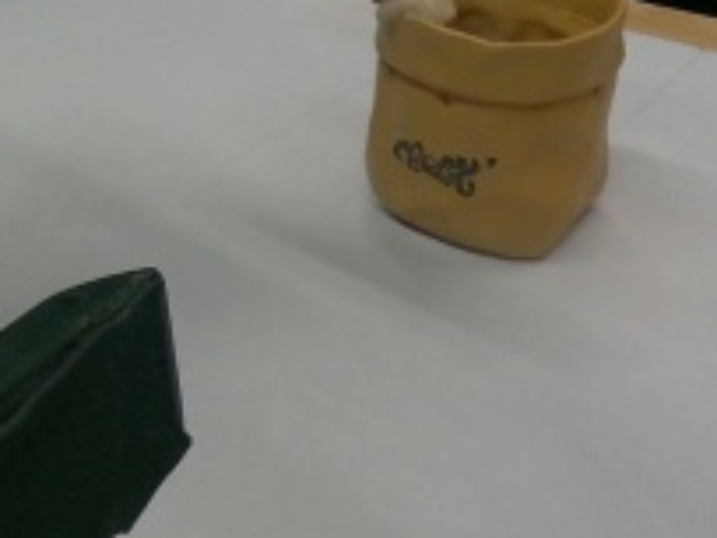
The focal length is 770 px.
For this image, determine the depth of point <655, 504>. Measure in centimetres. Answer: 17.4 cm
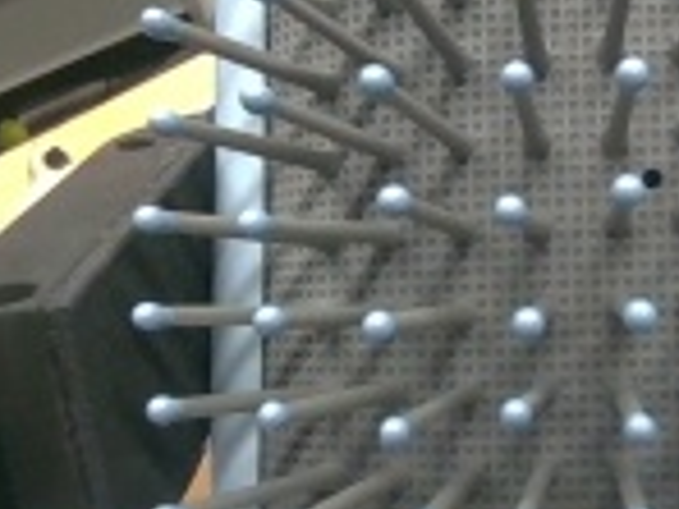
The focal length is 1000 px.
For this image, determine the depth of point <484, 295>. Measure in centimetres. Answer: 8.8 cm
